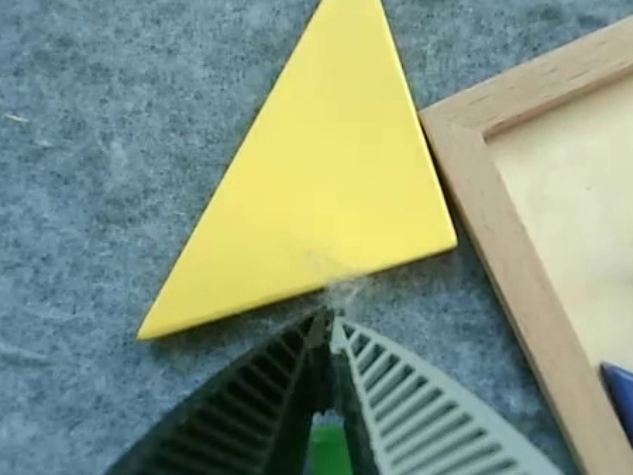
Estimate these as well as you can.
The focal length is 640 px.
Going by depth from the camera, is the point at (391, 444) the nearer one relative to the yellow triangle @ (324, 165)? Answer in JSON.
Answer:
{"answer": true}
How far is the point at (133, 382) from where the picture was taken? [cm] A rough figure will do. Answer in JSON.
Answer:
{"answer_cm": 14}
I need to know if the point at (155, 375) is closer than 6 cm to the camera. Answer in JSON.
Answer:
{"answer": false}
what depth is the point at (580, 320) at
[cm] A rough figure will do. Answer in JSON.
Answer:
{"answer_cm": 13}
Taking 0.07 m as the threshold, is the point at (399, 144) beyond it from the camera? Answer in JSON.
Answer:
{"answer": true}
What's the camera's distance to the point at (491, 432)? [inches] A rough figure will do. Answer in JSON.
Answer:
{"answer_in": 3}
